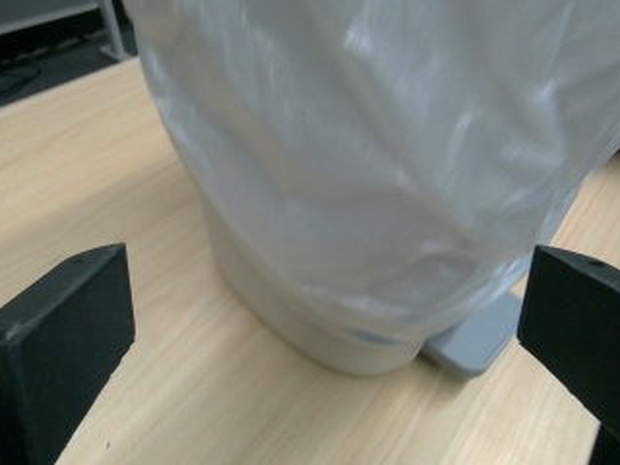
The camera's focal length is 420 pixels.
- For this image, determine the depth of the spot at x=285, y=343. Use a full sentence.
- The distance between the lens and the spot at x=285, y=343 is 0.269 m.
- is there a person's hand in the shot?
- No, none visible
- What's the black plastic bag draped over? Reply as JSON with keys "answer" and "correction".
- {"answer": "a beige bin-like container", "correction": "the plastic bag is whitish and translucent, not black"}
- What's the camera's distance to the thin liner at x=380, y=175? Use a full sentence.
- In camera coordinates, the thin liner at x=380, y=175 has a depth of 0.112 m.
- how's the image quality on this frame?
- It's a bit soft and grainy, with fairly even indoor lighting.
- I need to know which is nearer the camera, the spot at x=316, y=390 or the spot at x=431, y=80. Use a full sentence.
- The nearer to the camera, of the spot at x=316, y=390 and the spot at x=431, y=80, is the spot at x=431, y=80.
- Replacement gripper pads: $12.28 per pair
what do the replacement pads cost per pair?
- $12.28
